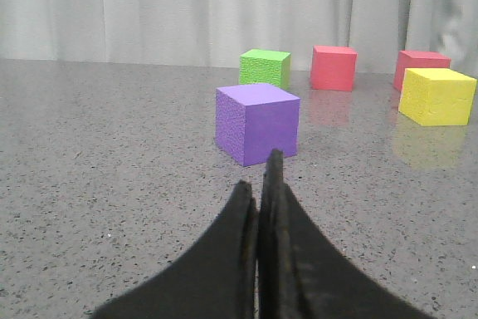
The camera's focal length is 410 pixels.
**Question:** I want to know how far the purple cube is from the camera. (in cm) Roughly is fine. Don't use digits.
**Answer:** Thirty-six centimetres.

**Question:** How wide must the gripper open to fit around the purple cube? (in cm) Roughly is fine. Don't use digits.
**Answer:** Eight centimetres.

